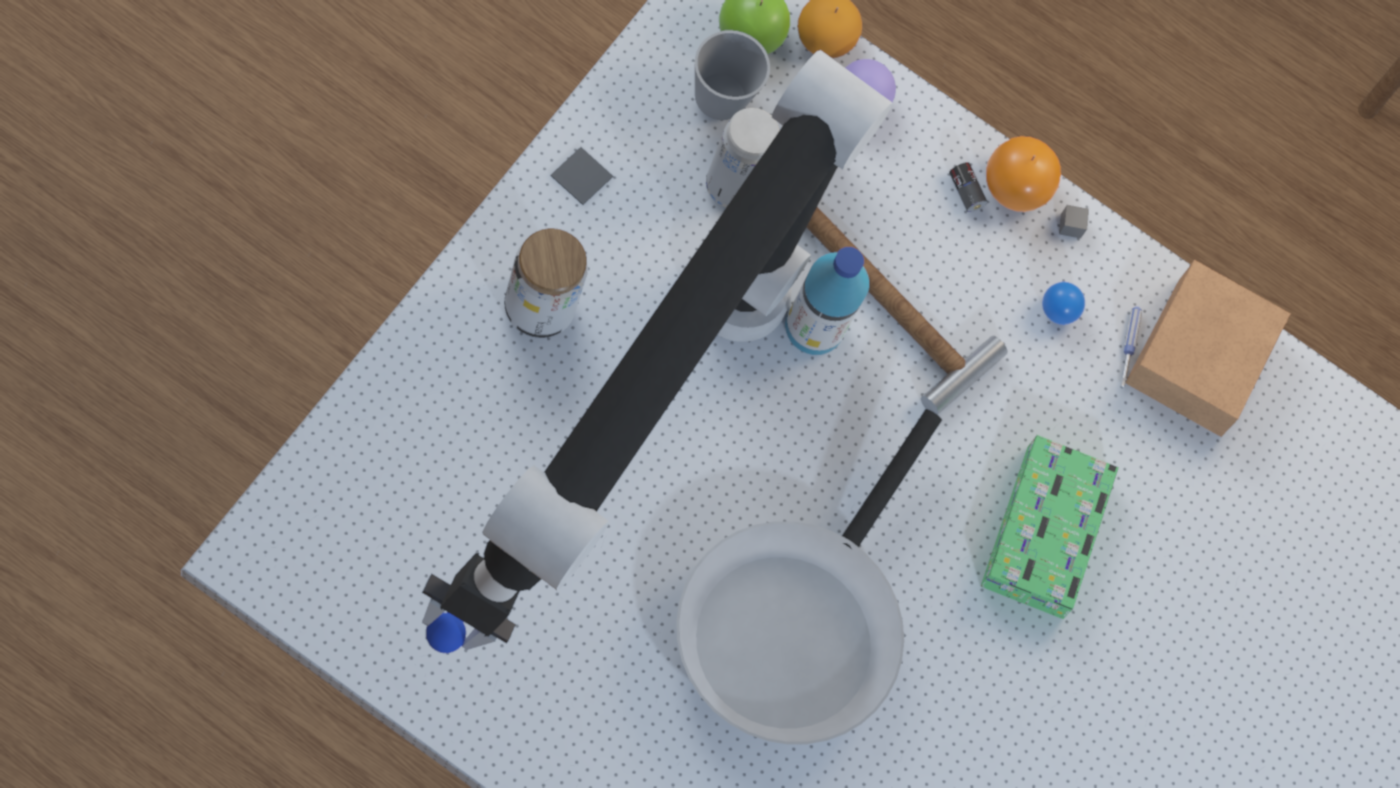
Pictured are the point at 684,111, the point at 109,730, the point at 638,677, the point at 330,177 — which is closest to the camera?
the point at 638,677

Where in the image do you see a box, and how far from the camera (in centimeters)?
(1208, 348), 330.5 centimeters

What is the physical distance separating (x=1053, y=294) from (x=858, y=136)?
1.709 feet

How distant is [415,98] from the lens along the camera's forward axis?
165.44 inches

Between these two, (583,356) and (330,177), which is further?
(330,177)

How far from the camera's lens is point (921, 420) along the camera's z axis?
3.208 meters

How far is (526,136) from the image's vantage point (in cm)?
420.9

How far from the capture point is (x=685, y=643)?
312.1 centimetres

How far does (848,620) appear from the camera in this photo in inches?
125.49

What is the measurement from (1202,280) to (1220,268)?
39.23 inches

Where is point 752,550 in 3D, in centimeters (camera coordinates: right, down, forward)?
(5.5, 16.5, 318.3)

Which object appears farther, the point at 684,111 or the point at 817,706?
the point at 684,111

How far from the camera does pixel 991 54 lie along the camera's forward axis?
437.1cm

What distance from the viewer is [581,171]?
10.892 ft

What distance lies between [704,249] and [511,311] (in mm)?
430

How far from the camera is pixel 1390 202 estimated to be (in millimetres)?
4391

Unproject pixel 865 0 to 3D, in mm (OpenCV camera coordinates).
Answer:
(239, -568, 4369)

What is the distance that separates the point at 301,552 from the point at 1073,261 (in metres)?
0.922
